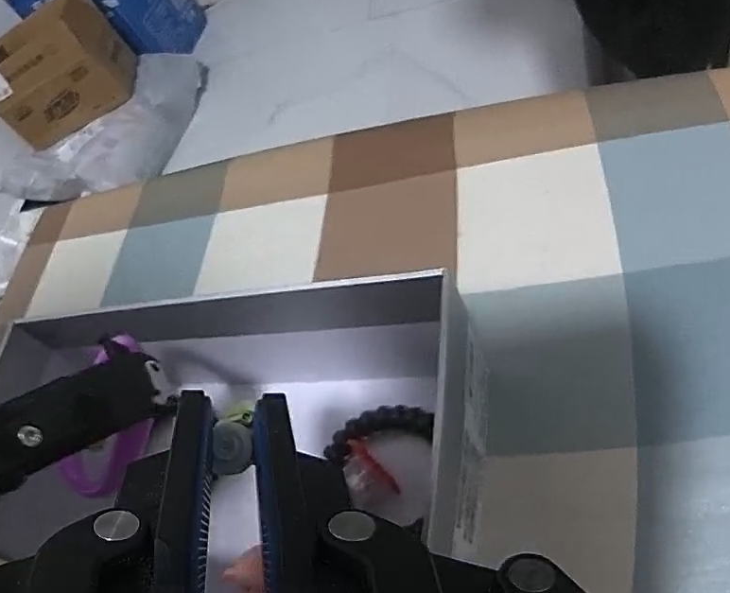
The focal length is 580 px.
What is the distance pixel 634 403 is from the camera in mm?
175

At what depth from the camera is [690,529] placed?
0.481 ft

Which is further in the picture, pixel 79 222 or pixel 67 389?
pixel 79 222

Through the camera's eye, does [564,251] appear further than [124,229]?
No

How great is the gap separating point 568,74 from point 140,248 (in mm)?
772

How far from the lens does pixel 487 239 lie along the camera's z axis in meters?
0.229

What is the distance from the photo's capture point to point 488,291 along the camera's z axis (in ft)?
0.714

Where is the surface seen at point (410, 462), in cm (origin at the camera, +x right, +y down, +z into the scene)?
(1.7, 5.6, 19.1)

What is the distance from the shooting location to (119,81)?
100.2 cm

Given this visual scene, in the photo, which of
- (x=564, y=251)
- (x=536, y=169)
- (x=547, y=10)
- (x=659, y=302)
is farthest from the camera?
(x=547, y=10)

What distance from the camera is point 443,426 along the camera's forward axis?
0.130 m

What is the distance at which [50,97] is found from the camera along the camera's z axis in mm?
973

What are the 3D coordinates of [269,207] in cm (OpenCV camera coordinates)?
(-4.7, -4.4, 28.5)

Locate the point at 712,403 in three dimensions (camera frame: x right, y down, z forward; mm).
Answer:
(114, 35, 163)

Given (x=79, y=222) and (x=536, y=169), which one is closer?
(x=536, y=169)

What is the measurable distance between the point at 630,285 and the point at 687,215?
38 millimetres

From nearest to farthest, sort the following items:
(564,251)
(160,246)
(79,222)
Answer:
(564,251)
(160,246)
(79,222)

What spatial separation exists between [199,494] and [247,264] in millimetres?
193

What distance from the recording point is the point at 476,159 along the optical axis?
9.90 inches

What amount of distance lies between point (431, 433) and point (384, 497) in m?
0.026

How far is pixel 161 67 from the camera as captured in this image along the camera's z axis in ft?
3.627

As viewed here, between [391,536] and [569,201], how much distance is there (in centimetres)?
17.7

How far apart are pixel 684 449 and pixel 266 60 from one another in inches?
46.32
